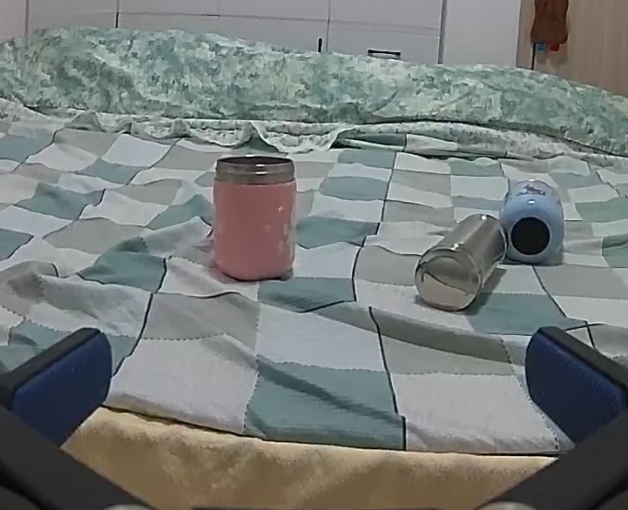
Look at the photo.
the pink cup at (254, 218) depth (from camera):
615 millimeters
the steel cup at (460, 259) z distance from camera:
596 millimeters
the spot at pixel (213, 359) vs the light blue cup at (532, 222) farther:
the light blue cup at (532, 222)
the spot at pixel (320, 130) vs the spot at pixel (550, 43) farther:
the spot at pixel (550, 43)
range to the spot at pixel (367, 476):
376 millimeters
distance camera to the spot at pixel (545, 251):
714 millimeters
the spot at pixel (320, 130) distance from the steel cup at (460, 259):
709 millimeters
